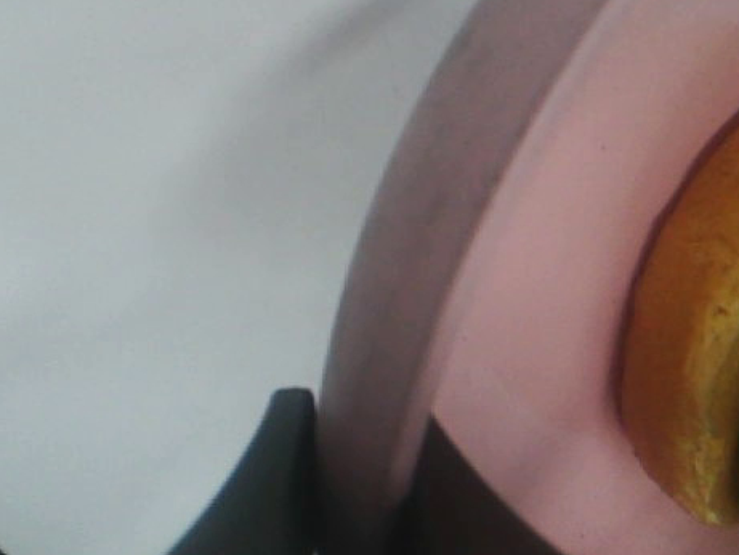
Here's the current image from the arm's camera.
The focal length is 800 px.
Measured from the camera, the pink plate at pixel (536, 281) is 15 cm away.
Measured from the camera, the surface at (393, 72) is 27 cm away.
Measured from the camera, the surface at (577, 408) is 17 cm away.
Measured from the camera, the surface at (443, 449) is 10 cm away.
